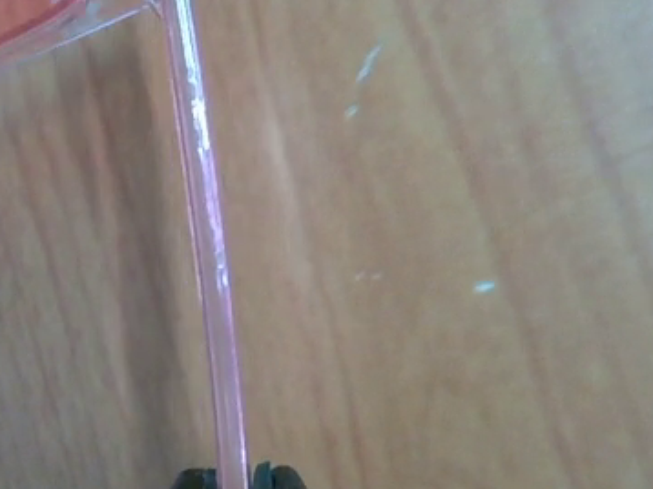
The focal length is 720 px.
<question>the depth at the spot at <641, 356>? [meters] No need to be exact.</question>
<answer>0.10 meters from the camera.</answer>
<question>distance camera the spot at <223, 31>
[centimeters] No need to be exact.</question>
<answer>Close to 11 centimeters.</answer>
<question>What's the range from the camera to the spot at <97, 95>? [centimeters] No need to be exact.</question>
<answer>About 11 centimeters from the camera.</answer>
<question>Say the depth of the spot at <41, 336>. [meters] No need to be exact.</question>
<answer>Maybe 0.11 meters.</answer>
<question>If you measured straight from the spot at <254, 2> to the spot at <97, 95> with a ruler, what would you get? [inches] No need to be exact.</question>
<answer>Around 1 inch, point to point.</answer>
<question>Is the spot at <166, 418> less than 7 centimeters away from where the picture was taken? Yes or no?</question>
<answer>no</answer>
